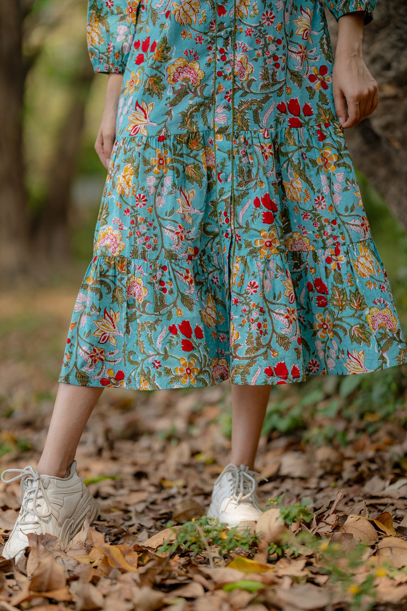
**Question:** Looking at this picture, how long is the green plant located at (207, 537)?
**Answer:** 0.6 feet

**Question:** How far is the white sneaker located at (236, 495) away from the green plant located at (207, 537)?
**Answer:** 0.6 feet

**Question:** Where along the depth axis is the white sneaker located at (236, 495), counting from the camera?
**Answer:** 5.6 feet

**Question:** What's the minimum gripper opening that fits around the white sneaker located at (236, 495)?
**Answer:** 0.3 feet

